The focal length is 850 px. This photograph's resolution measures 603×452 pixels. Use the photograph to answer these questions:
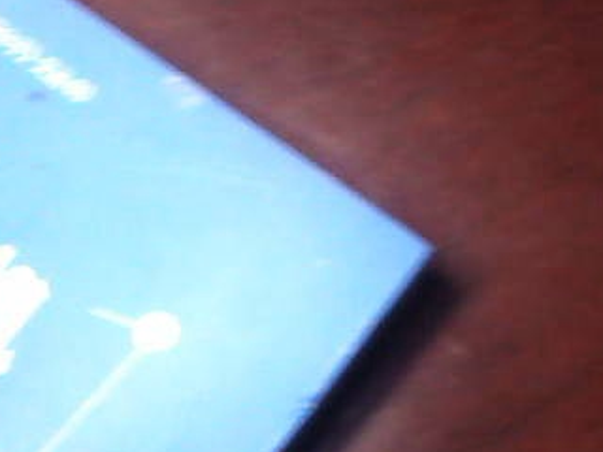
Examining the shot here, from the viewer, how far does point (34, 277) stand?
0.508ft

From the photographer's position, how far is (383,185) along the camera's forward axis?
0.559 feet

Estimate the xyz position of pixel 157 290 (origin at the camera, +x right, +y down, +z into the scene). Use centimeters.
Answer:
(-2.6, 1.2, 15.1)

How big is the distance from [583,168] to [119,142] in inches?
3.43

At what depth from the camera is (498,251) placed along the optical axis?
16.4 cm

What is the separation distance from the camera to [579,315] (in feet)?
0.525

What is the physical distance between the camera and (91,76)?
6.46 inches

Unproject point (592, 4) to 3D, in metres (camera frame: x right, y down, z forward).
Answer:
(0.057, -0.043, 0.174)

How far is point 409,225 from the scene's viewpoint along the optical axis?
168mm

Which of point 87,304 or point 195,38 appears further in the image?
point 195,38

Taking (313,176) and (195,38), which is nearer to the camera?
(313,176)

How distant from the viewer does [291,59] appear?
0.180 m

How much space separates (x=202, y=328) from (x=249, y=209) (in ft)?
0.074

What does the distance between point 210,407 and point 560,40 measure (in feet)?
0.322

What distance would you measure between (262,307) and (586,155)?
0.069 metres

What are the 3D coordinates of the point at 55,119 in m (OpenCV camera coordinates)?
(-0.048, -0.021, 0.163)

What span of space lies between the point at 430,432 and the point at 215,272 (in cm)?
4.8

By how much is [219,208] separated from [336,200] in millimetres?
21

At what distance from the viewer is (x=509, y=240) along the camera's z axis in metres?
0.165

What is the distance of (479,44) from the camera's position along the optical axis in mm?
175
